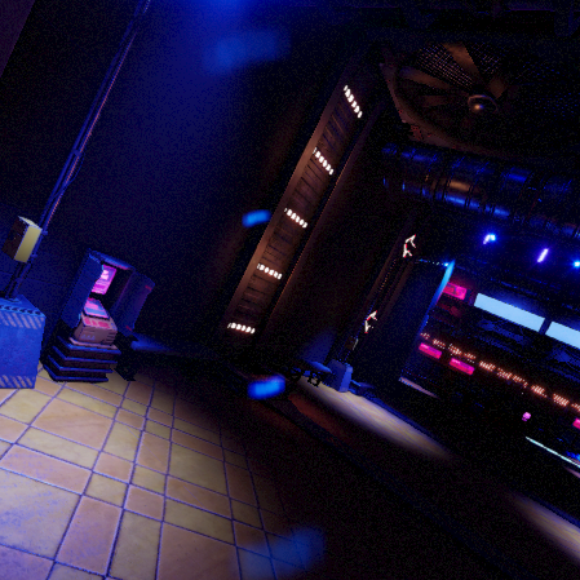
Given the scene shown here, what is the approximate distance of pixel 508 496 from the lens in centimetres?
1319

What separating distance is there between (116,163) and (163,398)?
4.22 m

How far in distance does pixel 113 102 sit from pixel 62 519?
19.1 feet

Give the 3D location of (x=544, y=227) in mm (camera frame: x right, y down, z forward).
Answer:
(7016, -1726, 12065)

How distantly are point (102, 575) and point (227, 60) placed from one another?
8143mm

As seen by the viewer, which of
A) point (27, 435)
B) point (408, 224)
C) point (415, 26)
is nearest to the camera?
point (27, 435)

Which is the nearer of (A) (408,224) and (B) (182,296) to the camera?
(B) (182,296)

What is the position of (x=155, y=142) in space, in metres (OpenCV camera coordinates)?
(-2.44, -2.65, 7.28)

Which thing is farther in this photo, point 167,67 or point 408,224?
point 408,224

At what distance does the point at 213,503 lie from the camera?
16.8 feet

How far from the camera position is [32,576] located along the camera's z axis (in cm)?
304

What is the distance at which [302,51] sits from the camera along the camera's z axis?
9358mm

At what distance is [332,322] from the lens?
1687 centimetres

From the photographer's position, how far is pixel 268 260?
36.7 feet

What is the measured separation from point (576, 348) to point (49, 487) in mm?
34081

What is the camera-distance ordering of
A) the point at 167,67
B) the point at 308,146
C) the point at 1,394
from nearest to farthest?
the point at 1,394 < the point at 167,67 < the point at 308,146

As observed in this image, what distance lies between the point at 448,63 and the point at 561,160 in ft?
11.4

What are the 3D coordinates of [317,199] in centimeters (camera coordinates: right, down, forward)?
(73, -259, 1195)

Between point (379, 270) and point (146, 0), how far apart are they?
13.9 metres

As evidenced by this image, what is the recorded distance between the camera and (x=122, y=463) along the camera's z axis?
4945 millimetres

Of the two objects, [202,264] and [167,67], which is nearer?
[167,67]

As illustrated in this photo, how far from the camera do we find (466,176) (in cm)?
1281

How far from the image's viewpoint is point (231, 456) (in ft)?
21.5
